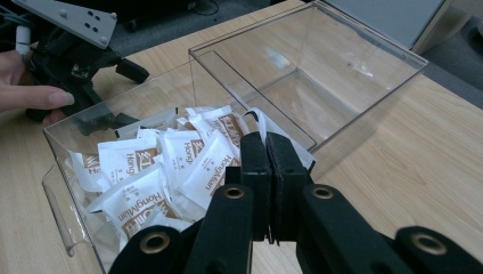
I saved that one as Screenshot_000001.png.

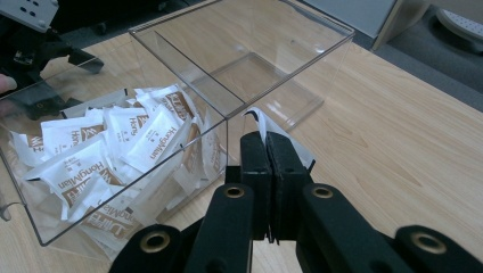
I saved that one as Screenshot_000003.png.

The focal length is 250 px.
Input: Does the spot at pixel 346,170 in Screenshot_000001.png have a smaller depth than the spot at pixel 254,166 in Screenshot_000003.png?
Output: No.
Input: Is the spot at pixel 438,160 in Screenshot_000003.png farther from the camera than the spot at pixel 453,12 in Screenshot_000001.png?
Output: No.
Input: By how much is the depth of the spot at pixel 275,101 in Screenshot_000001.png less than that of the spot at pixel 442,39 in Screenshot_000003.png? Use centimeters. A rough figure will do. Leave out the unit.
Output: 120
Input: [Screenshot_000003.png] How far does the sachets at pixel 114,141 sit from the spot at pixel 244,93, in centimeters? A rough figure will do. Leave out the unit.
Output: 19
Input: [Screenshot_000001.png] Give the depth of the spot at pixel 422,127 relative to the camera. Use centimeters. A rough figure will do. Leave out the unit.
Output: 34
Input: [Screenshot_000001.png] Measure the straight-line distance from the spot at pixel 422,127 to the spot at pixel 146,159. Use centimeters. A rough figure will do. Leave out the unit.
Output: 36
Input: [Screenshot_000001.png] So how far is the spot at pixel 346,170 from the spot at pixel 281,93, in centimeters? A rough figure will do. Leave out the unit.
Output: 14
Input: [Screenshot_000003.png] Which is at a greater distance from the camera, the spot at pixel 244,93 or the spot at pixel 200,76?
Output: spot at pixel 244,93
